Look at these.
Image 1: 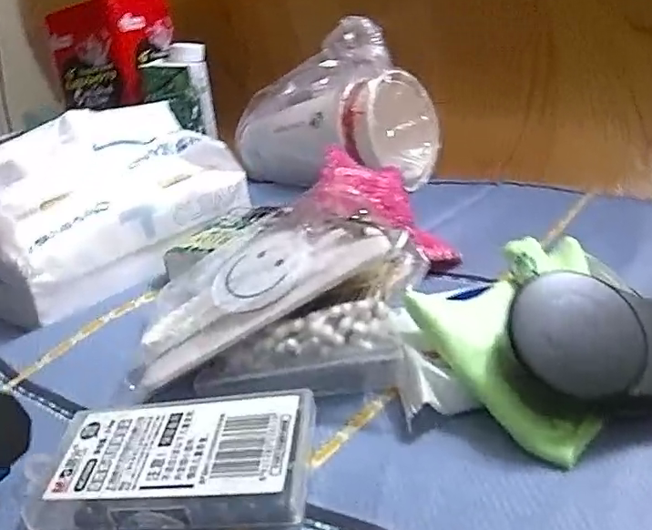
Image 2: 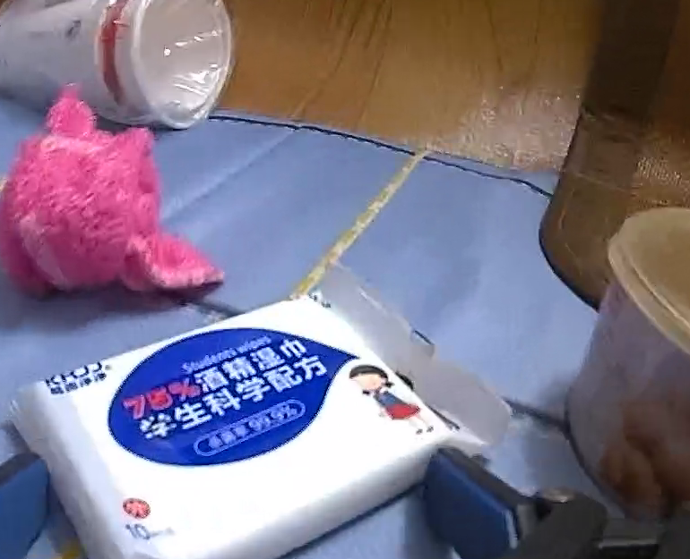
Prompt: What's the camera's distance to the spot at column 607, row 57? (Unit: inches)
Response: 13.4 in

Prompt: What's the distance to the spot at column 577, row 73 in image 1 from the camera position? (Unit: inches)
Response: 18.9 in

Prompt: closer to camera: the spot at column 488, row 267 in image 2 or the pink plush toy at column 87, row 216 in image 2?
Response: the pink plush toy at column 87, row 216 in image 2

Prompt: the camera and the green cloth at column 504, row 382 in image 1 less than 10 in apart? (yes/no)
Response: yes

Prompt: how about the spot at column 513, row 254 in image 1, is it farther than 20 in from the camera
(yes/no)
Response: no

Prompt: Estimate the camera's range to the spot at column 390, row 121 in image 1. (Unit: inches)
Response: 18.8 in

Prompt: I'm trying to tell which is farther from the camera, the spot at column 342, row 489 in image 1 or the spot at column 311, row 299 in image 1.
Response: the spot at column 311, row 299 in image 1

